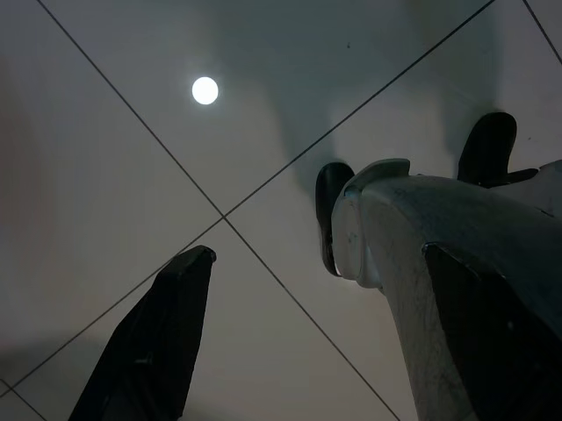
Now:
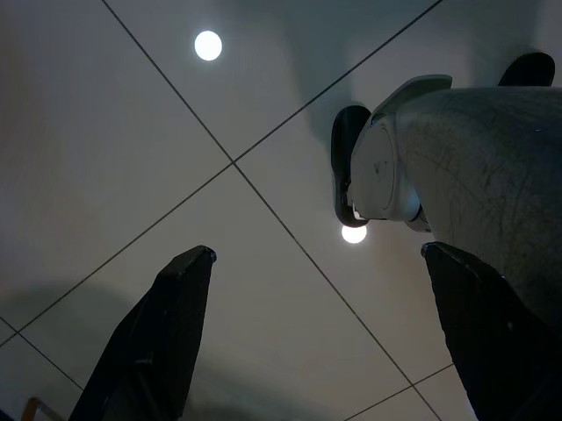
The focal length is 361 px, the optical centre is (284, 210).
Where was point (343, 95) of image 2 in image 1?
[326, 152]
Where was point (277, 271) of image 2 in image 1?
[269, 320]
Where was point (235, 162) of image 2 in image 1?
[226, 217]
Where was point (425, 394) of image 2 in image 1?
out of view
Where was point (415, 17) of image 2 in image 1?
[388, 82]
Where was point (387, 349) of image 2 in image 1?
[382, 394]
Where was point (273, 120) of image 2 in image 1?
[260, 177]
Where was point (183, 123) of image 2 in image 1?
[175, 182]
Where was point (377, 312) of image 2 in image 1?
[369, 357]
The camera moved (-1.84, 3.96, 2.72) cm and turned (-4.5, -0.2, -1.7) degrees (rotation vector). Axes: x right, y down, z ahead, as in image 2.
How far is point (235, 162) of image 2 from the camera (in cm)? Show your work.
Same point in image 1: (226, 217)
Lens distortion: small
Corrected for the turn = (226, 217) rotated by (4.5, 0.2, 1.7) degrees = (227, 187)
Parallax in y = 187 - 162 = 25 px
Pixels from centre = 187 - 210 = -23 px
Depth = (focal length * move down - pixels from centre * move ahead) / parallax = (361 * 3.96 - (-23) * 2.72) / 25 = (1429.56 - (-62.56)) / 25 = 1492.12 / 25 = 59.7 cm
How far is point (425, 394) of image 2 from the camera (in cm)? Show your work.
Same point in image 1: out of view, so can't triangulate
Depth ~ 75.5 cm
